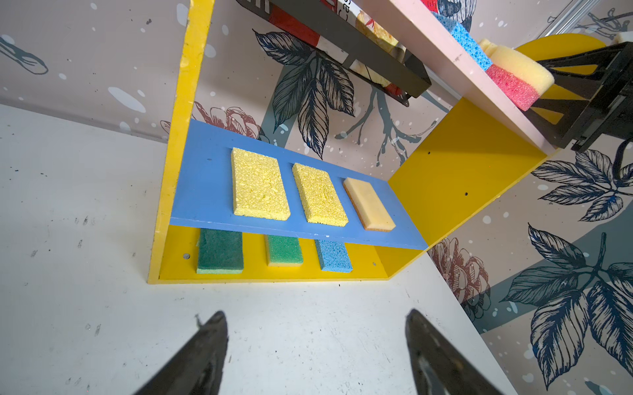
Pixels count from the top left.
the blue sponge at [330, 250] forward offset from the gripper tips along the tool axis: 332 millimetres
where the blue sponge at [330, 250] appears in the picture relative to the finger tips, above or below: Above
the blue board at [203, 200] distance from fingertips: 234 millimetres
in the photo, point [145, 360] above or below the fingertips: Below
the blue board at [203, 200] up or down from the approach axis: Down
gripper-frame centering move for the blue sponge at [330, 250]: Right by 36 millimetres, down by 248 millimetres
